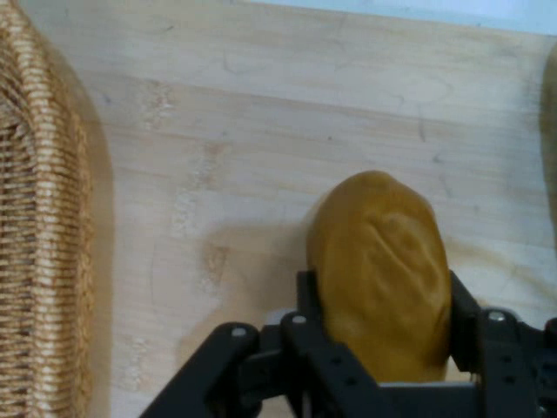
What's the depth to the surface at [50, 75]? Measure in centimeters. A rough figure will do.
=> I'd estimate 20 centimeters.
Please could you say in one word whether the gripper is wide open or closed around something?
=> Closed
which is nearer, the surface at [212, 367] or the brownish-yellow potato seen at [382, 271]
=> The surface at [212, 367] is nearer the lens.
What's the distance from my viewpoint to the surface at [208, 101]? Measure in centimeters. A rough figure will do.
=> I'd estimate 24 centimeters.
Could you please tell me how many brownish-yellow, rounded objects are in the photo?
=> There is one brownish-yellow, rounded object.
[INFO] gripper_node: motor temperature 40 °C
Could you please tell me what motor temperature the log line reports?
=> It reports 40 °C.
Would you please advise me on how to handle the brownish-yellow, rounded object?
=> Please grip it gently but securely around its sides, since its rounded shape could roll or slip.
